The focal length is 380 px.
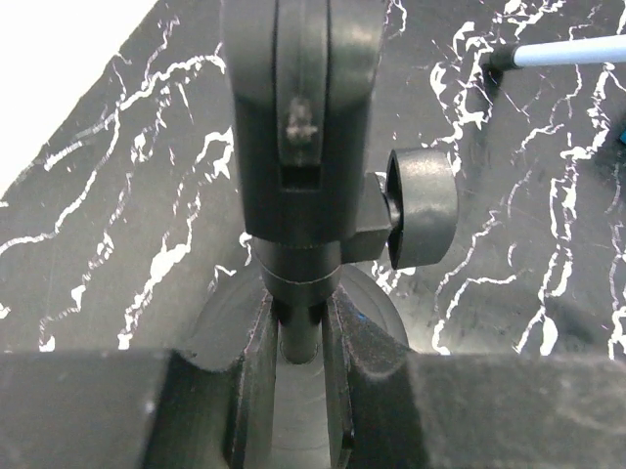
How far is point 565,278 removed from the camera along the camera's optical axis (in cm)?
25.1

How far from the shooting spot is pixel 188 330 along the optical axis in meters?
0.22

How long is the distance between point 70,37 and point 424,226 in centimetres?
29.0

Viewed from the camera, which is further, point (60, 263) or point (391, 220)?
point (60, 263)

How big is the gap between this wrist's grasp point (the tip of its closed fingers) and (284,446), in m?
0.09

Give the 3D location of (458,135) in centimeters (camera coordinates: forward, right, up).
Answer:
(27.5, 11.0, 7.4)

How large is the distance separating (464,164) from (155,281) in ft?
0.72

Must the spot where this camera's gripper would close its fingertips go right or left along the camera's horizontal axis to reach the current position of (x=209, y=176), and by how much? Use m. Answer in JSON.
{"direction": "left", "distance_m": 0.061}

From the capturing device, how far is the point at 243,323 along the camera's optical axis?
0.09 metres

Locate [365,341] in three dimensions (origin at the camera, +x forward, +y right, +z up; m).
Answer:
(0.083, 0.013, -0.023)

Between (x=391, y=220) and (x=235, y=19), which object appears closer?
(x=235, y=19)

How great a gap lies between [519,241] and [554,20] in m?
0.20

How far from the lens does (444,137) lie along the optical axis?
27.3cm

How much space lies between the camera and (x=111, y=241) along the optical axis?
0.766ft

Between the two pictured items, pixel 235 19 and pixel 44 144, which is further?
pixel 44 144

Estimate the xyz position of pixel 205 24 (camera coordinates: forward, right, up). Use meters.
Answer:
(0.284, -0.075, 0.159)

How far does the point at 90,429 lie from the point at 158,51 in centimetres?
30.0

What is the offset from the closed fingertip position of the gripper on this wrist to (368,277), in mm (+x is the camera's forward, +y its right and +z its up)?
(77, 39, -5)

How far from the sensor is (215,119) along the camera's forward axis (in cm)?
26.2

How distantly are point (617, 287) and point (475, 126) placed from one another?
14.4 centimetres

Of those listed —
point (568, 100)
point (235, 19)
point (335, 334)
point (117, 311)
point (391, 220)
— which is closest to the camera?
point (235, 19)

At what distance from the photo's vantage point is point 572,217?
26.4 centimetres

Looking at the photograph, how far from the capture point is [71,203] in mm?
238

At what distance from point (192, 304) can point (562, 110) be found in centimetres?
30.3

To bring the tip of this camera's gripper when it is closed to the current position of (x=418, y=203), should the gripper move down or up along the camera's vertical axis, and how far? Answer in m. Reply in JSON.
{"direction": "up", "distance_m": 0.028}

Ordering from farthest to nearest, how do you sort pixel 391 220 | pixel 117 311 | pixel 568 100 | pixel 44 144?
pixel 568 100
pixel 44 144
pixel 117 311
pixel 391 220

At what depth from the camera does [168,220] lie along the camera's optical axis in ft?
0.79
